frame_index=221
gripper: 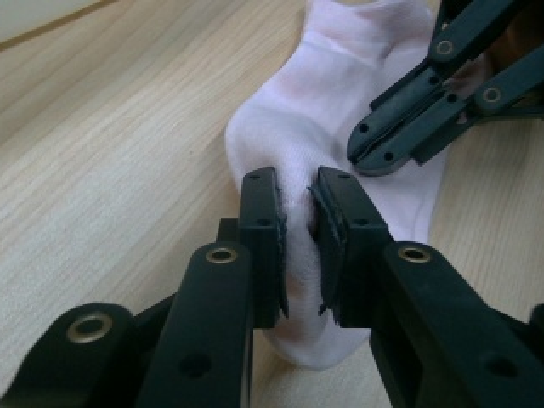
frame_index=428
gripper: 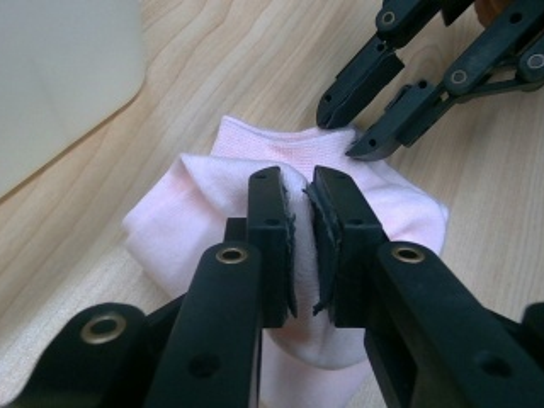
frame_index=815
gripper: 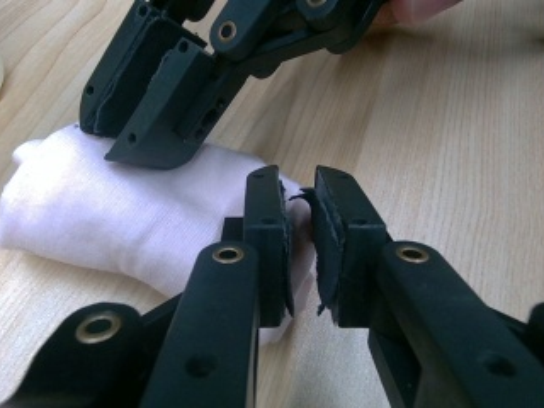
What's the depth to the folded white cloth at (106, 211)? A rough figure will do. Roughly 4 inches.
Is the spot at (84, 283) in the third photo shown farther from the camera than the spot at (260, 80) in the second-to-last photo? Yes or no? No.
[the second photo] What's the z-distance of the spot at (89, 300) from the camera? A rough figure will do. Roughly 5 inches.
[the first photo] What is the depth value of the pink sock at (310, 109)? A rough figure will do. Roughly 6 inches.
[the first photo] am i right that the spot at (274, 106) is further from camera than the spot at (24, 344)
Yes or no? Yes.
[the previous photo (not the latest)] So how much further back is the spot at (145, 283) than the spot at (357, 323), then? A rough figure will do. Roughly 2 inches.
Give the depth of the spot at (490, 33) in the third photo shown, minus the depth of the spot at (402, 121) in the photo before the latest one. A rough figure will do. 2 inches.
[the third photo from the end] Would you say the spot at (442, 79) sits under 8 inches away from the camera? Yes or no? Yes.
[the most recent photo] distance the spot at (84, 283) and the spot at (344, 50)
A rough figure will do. Roughly 4 inches.
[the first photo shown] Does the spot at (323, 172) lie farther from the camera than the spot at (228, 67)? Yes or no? No.
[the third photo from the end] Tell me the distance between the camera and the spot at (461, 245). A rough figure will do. Roughly 6 inches.
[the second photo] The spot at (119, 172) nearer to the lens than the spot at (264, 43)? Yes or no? Yes.
